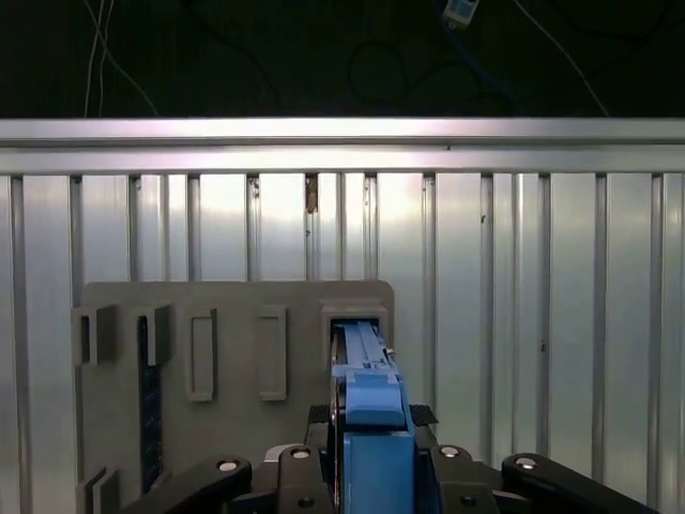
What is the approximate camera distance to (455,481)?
0.331 feet

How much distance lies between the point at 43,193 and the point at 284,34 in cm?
98.6

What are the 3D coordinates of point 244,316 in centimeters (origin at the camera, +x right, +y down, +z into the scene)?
(-6.3, 3.6, 28.0)

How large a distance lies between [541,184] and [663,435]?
19.6 centimetres

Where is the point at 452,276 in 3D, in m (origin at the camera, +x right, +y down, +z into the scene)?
(0.077, 0.010, 0.291)

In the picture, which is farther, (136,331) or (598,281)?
(598,281)

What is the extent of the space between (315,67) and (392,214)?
0.952 metres

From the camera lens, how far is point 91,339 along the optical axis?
0.257 m

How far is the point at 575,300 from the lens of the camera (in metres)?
0.292

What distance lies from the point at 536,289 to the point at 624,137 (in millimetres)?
119

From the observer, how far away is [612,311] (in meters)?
0.293

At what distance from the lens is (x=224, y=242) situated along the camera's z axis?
288 mm

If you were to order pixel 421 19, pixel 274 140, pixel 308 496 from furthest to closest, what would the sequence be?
pixel 421 19 → pixel 274 140 → pixel 308 496

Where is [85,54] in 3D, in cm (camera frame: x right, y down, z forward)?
(-67.2, -54.7, 110.7)

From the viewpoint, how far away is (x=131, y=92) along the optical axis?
111.0 centimetres

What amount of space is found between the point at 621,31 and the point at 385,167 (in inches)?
48.64

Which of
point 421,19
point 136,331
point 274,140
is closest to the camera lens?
point 136,331

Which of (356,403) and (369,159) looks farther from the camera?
(369,159)

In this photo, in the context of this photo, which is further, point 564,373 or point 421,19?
point 421,19

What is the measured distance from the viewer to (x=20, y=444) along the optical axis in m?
0.290

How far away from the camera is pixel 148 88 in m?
1.110

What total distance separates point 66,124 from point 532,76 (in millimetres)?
1162

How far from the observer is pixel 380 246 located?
29.0 cm
